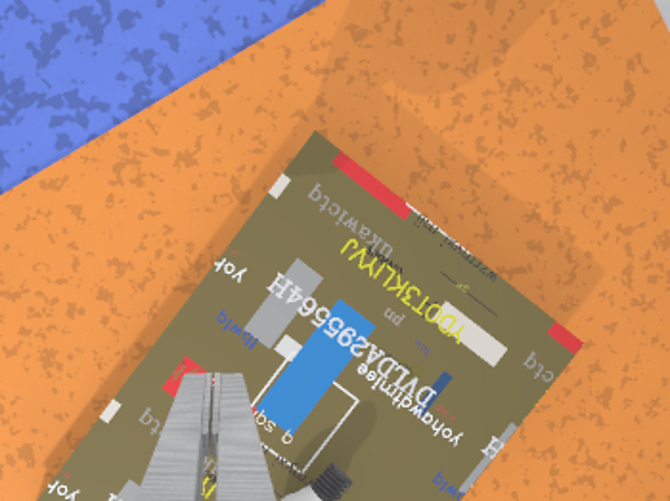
Question: Find the depth of the book at x=326, y=373.
Answer: 19.4 cm or so.

Question: How far off is the spot at x=177, y=29 from whoever took this picture?
Answer: Somewhere near 20.9 cm.

Question: In three-dimensional space, how far apart are the spot at x=136, y=304 and the spot at x=487, y=389?
Answer: That's roughly 15.1 cm.

Question: Give me the range from the camera to the spot at x=370, y=341.
Answer: Roughly 19.9 cm from the viewpoint.

